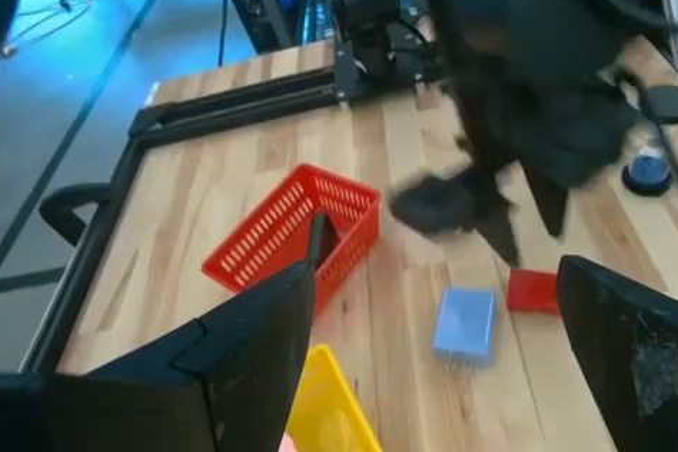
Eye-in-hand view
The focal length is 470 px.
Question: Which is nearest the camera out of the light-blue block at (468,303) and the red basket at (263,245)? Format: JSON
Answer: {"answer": "light-blue block"}

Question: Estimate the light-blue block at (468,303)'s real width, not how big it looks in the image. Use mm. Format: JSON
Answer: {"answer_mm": 43}

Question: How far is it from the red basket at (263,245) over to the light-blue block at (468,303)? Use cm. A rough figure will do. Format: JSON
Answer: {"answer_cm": 22}

